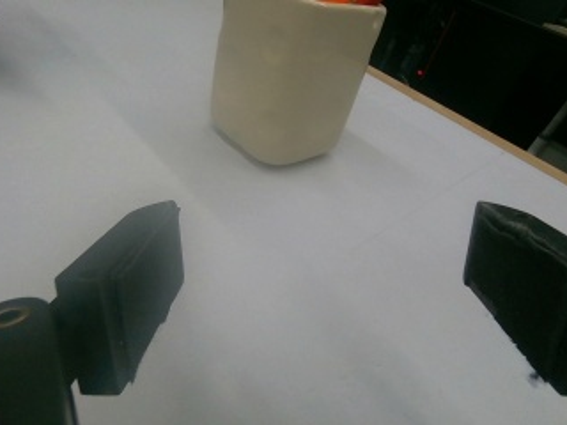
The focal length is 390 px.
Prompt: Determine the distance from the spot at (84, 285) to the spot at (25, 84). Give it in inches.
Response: 10.9

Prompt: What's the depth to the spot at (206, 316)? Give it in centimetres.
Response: 16.7

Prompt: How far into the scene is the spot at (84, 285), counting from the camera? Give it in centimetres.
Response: 6.3

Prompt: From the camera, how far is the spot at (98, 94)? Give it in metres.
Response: 0.288

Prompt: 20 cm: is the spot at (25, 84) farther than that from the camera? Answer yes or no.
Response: yes

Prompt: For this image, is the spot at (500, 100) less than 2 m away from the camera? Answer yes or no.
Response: yes

